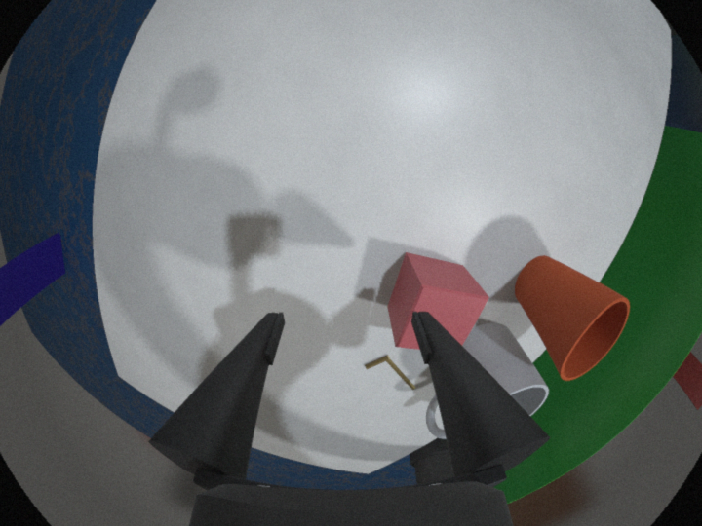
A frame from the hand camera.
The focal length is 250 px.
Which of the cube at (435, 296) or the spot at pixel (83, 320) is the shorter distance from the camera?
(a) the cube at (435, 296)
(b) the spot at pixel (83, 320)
a

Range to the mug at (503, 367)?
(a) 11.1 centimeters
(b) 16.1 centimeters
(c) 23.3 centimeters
b

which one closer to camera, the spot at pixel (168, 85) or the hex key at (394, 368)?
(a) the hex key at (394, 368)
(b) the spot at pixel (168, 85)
b

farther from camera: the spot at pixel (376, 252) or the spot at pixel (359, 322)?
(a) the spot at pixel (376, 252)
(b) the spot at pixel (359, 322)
b

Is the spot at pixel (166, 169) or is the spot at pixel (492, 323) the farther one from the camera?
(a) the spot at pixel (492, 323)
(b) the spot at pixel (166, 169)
a

